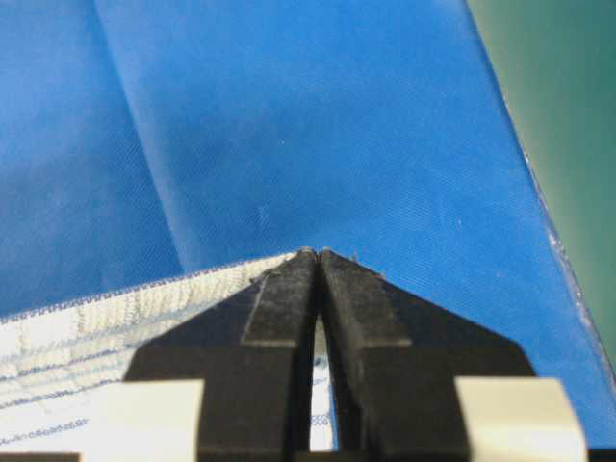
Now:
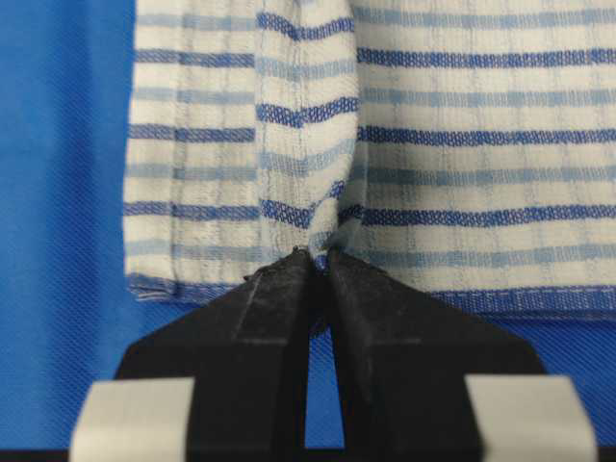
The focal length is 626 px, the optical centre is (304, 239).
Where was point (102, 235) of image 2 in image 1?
out of view
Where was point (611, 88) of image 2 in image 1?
out of view
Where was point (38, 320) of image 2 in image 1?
out of view
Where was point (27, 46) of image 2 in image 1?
out of view
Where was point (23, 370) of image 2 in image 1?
out of view
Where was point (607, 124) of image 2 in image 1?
out of view
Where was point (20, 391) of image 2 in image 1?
out of view
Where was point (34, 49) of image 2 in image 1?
out of view
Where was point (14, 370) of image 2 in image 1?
out of view
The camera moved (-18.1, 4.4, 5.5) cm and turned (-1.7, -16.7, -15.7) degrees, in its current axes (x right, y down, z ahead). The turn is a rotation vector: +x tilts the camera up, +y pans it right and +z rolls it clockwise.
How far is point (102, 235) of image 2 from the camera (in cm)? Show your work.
Same point in image 1: out of view, so can't triangulate
Estimated depth ≈ 20.7 cm
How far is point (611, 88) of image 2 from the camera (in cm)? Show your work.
Same point in image 1: out of view, so can't triangulate
Estimated depth ≈ 21.0 cm
